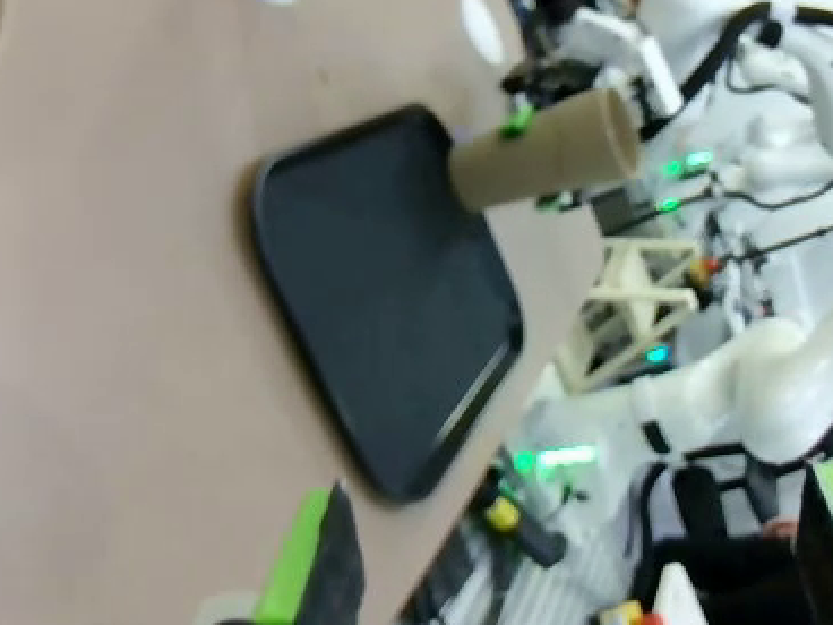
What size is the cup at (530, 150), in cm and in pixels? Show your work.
Actual size ≈ 17.9 cm
Edges: (448, 168), (637, 129)
Size in pixels = √((637 - 448)² + (168 - 129)²) = 193 px
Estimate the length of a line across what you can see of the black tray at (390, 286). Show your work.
Actual size ≈ 26.3 cm
Edges: (328, 139), (460, 445)
Size in pixels = √((460 - 328)² + (445 - 139)²) = 333 px
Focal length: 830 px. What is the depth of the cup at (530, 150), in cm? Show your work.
Depth = focal length · actual size / size in pixels = 830 · 17.9 / 193 = 77.0 cm
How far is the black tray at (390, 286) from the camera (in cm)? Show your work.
Depth = focal length · actual size / size in pixels = 830 · 26.3 / 333 = 65.6 cm
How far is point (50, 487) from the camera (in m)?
0.319
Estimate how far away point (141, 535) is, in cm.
35.5
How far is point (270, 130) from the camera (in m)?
0.567
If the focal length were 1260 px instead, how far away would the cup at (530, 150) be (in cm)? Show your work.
Depth = focal length · actual size / size in pixels = 1260 · 17.9 / 193 = 116.9 cm
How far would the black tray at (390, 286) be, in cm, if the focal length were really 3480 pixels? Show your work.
Depth = focal length · actual size / size in pixels = 3480 · 26.3 / 333 = 274.8 cm
